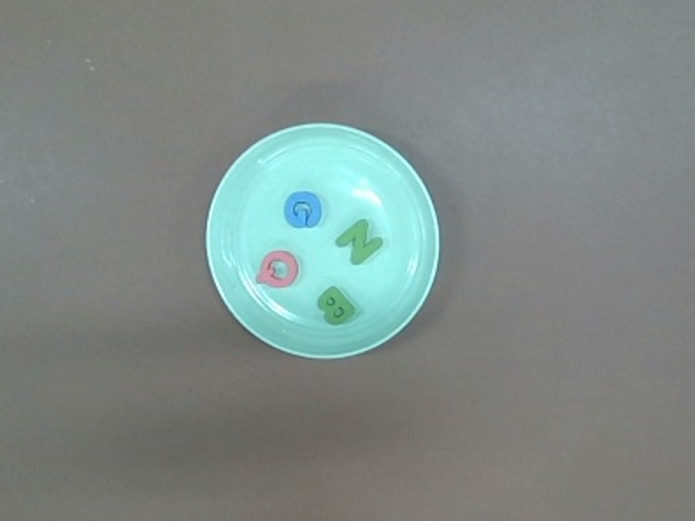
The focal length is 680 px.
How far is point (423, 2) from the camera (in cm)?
56.0
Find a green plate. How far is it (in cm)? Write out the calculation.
Position in the image: (322, 223)
Opposite edges: (322, 125), (322, 356)
Span in the image = 356 - 125 = 231 px
Actual span ≈ 19.7 cm
Distance = focal length · actual span / span in the image = 680 · 19.7 / 231 = 58.0 cm
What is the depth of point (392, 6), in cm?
56.1
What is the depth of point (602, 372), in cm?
61.7
